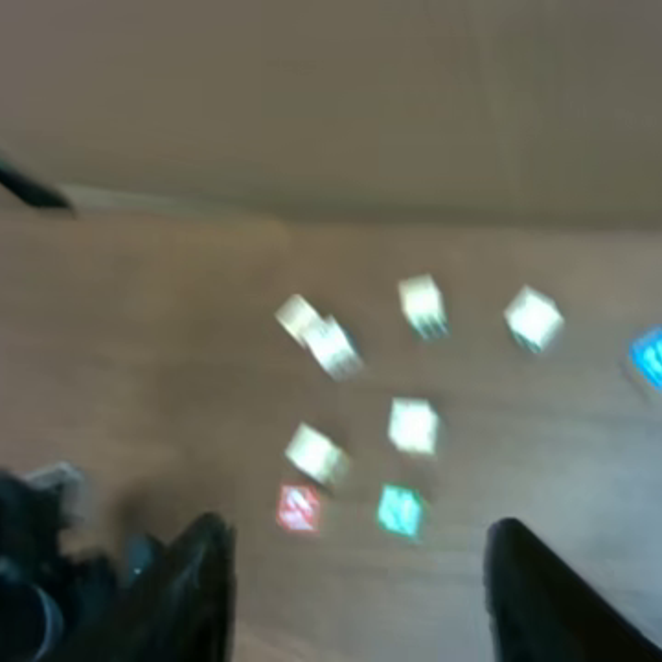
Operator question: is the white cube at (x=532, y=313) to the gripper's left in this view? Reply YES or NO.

NO.

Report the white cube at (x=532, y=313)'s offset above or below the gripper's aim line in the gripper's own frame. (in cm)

10.9 down

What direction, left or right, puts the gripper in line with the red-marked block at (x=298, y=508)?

left

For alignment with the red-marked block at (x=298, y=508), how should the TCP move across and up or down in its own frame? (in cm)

6.0 to the left, 24.6 down

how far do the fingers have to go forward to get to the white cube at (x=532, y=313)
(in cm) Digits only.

35.1

